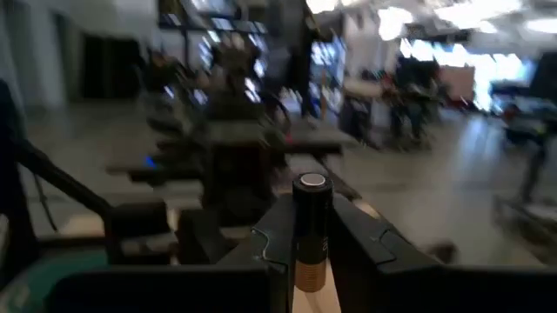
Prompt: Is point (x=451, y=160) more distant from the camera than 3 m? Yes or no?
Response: Yes

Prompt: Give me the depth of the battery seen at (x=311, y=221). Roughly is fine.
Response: 0.1 m

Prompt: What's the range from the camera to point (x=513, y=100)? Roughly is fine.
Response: 4.1 m

